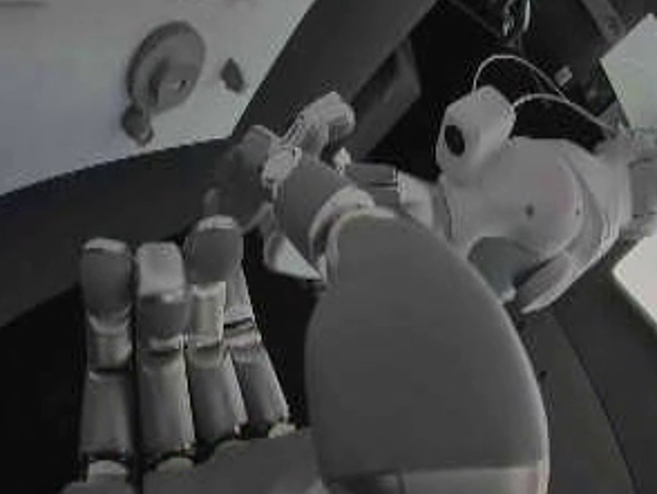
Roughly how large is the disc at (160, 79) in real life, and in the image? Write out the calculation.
Physical span ≈ 5.5 cm
Opposite edges: (145, 110), (187, 26)
Apparent span = √((187 − 145)² + (110 − 26)²) = 94 px
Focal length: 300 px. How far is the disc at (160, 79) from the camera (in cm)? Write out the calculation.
Depth = focal length × physical span / apparent span = 300 × 5.5 / 94 = 17.6 cm
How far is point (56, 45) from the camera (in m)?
0.112
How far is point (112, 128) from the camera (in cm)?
19.2
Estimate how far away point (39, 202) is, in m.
0.182
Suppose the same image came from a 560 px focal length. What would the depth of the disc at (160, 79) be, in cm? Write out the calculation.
Depth = focal length × physical span / apparent span = 560 × 5.5 / 94 = 32.8 cm
